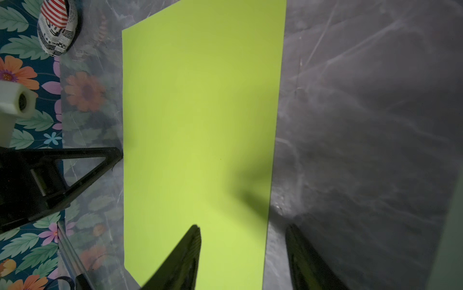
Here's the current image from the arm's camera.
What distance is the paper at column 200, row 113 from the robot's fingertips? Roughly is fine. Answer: 0.09 meters
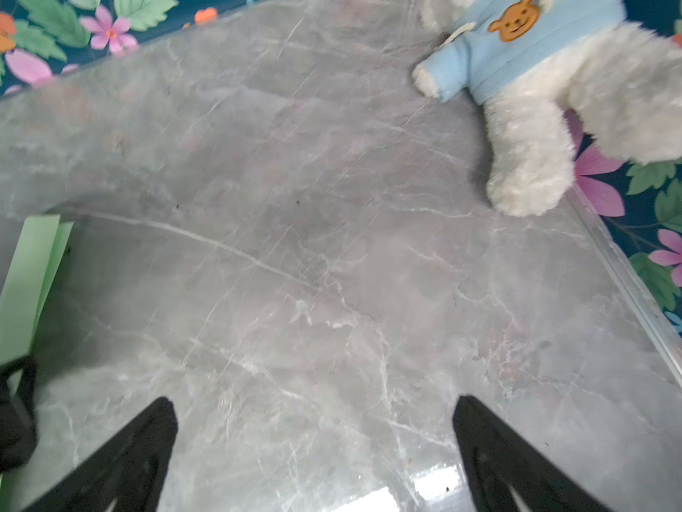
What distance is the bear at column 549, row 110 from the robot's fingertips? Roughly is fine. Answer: 0.35 meters
